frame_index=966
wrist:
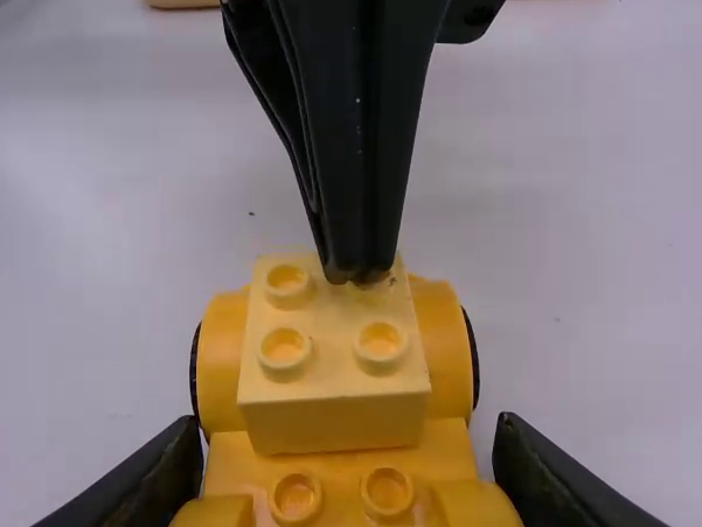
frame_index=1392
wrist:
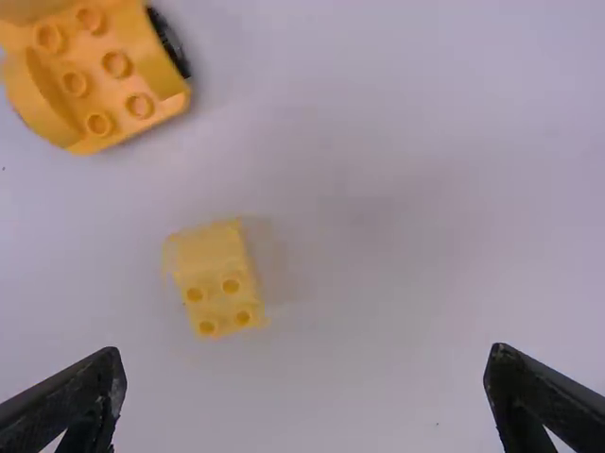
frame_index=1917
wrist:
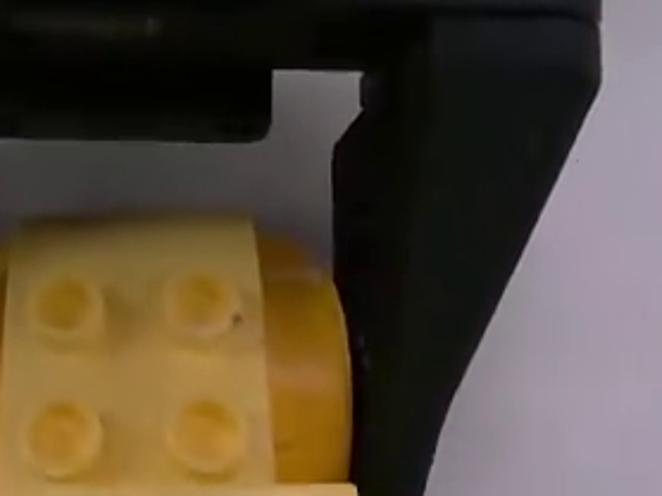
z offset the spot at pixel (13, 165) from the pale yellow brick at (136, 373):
68 mm
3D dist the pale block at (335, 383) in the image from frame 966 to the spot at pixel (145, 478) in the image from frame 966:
32 mm
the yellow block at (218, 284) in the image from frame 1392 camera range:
160 mm
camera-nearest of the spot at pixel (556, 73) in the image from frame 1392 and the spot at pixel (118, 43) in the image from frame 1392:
the spot at pixel (118, 43) in the image from frame 1392
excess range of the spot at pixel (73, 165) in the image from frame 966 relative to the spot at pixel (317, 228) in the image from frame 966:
118 mm
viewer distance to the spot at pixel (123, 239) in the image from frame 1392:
171 mm
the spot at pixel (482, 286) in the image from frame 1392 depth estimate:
194 mm
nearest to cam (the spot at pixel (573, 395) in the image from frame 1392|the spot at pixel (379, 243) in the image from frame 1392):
the spot at pixel (573, 395) in the image from frame 1392
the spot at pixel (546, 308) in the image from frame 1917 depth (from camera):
171 mm
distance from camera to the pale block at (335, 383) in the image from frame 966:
73 mm
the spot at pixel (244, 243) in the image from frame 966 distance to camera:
161 mm
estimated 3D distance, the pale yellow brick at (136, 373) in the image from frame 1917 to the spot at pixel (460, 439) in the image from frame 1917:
69 mm
